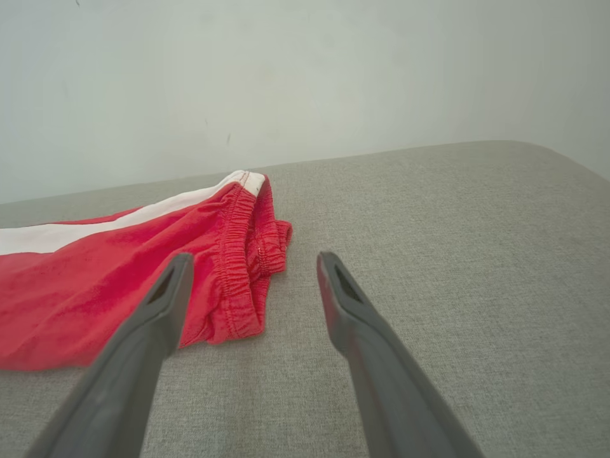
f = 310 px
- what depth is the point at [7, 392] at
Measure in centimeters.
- 16.6 cm.
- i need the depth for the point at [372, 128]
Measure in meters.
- The camera is 0.553 m from the point at [372, 128].
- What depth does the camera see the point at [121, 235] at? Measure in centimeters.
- The camera is 23.6 cm from the point at [121, 235].
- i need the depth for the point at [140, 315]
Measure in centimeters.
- About 7.5 cm from the camera.
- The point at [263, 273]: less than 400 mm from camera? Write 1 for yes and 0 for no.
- 1
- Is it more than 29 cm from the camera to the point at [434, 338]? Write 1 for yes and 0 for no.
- 0
